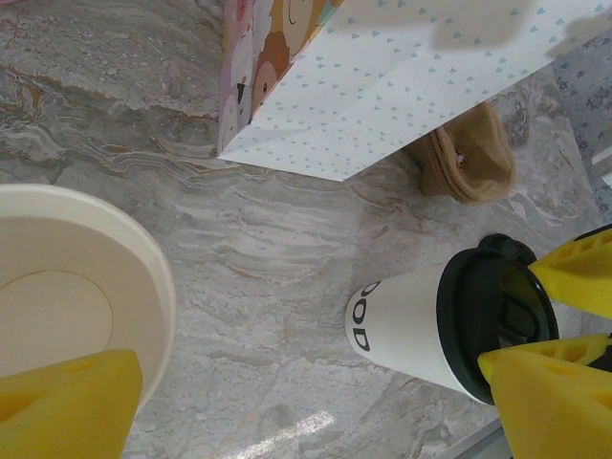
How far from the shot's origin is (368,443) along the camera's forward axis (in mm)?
286

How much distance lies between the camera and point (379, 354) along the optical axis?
0.26m

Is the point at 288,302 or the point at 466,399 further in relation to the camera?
the point at 466,399

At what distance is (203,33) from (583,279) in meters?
0.31

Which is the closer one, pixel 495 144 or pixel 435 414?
pixel 435 414

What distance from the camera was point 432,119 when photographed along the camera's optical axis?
232 millimetres

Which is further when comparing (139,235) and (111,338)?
(111,338)

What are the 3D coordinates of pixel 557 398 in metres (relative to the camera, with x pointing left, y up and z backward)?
(-0.046, -0.031, -0.069)

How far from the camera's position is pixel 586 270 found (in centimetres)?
20.3

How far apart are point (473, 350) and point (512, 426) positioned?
0.11 m

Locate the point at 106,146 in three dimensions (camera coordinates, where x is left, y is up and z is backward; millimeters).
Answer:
(130, 53, -238)

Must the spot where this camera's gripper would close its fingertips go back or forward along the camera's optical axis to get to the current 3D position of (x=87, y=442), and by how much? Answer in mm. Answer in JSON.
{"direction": "back", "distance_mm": 19}

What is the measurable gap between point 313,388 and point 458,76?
224mm

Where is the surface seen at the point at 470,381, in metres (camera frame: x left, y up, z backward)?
(-0.081, -0.076, -0.188)

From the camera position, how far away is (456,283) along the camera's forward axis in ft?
0.67

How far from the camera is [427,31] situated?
167 millimetres

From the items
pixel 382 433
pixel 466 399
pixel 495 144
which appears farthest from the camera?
pixel 495 144

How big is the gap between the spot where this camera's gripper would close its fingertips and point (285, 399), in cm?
18.8

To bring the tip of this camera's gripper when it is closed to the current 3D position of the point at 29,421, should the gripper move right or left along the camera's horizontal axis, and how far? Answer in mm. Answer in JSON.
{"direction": "left", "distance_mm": 47}

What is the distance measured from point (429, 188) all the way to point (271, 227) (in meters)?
0.17

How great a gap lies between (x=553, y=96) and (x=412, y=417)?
22.22 inches

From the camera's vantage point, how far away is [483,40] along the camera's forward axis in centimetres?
17.2

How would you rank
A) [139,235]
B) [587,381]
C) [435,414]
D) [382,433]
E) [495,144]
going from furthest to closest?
[495,144], [435,414], [382,433], [139,235], [587,381]

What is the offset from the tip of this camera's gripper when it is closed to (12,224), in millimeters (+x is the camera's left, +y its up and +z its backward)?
(102, 37, -33)

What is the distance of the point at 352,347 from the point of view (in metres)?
0.30

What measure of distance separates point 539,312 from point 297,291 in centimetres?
15.8

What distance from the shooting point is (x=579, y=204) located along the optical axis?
0.56m
